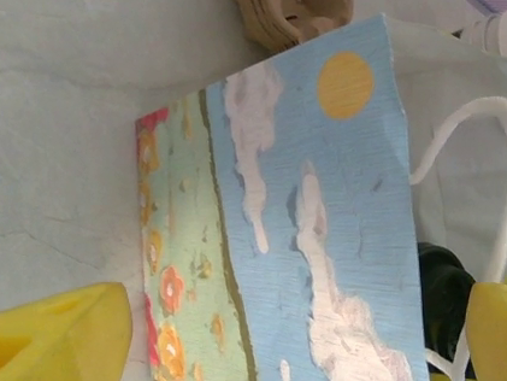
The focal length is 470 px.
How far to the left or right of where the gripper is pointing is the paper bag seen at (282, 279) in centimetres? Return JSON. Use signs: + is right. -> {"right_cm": -0.7}
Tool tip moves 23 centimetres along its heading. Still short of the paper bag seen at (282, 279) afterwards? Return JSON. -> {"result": false}
